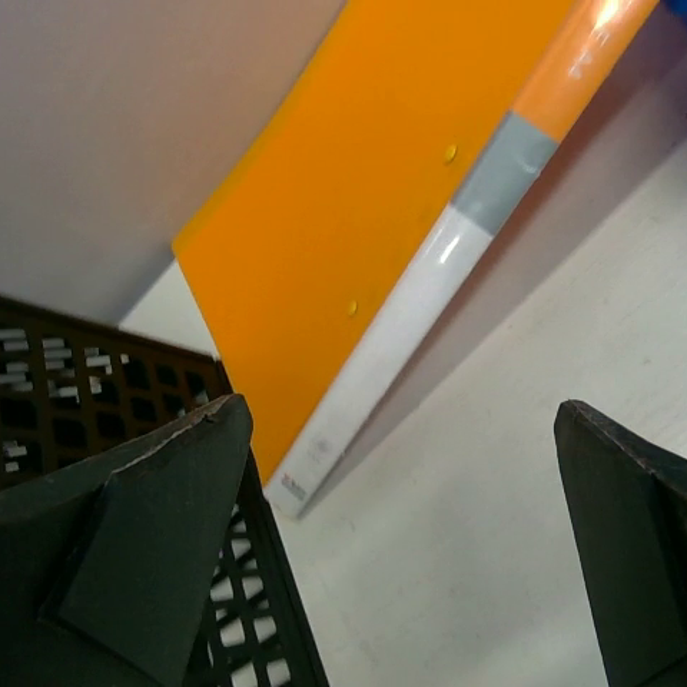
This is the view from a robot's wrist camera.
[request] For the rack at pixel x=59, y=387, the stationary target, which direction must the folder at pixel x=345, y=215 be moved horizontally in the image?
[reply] Left.
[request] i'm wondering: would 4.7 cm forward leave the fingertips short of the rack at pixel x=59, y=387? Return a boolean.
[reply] True
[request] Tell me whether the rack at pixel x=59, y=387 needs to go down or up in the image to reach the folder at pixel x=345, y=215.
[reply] Up.
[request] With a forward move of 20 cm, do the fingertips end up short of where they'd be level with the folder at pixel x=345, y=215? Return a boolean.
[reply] False
